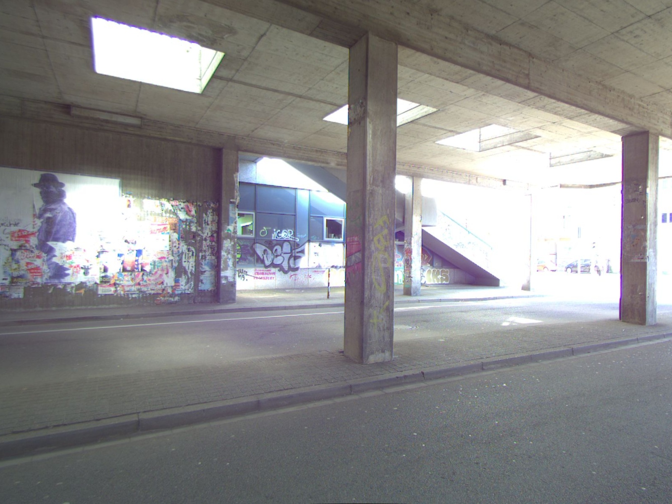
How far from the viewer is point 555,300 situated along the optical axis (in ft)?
45.5

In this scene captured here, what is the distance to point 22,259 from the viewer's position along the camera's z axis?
10506 millimetres

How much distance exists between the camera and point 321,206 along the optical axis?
58.9 feet

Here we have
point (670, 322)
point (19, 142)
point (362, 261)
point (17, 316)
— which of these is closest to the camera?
point (362, 261)

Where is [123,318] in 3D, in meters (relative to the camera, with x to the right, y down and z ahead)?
(-4.79, 1.45, 9.67)

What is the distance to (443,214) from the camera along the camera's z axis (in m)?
21.4

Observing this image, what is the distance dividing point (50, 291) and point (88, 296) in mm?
820

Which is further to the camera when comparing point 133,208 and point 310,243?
point 310,243

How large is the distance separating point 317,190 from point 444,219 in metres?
5.99

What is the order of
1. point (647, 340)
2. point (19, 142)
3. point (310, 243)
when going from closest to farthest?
point (647, 340)
point (19, 142)
point (310, 243)

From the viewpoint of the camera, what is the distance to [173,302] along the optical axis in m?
11.9

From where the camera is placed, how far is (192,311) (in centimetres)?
1107

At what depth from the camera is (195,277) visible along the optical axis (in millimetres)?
12343

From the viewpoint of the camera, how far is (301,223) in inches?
693

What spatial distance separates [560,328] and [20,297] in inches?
480

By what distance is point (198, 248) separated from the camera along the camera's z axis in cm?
1236

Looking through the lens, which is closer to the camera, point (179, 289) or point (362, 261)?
point (362, 261)

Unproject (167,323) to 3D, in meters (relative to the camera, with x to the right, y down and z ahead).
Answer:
(-3.54, 1.45, 9.01)

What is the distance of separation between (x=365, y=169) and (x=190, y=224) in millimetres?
8425

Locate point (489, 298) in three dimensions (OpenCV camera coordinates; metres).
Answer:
(5.59, 1.64, 14.71)

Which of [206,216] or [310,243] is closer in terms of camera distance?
[206,216]

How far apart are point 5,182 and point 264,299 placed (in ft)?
22.6

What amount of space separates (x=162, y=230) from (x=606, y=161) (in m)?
15.0
